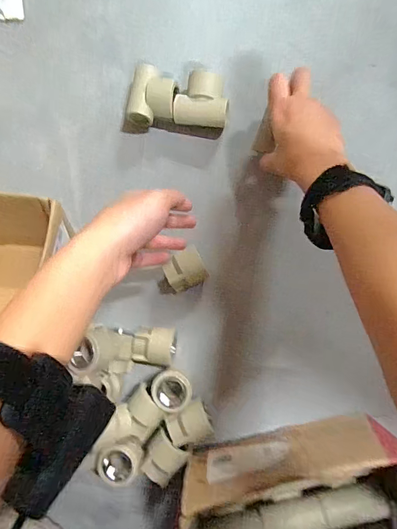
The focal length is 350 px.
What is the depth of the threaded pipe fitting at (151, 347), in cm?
41.9
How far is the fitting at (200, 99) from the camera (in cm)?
42.9
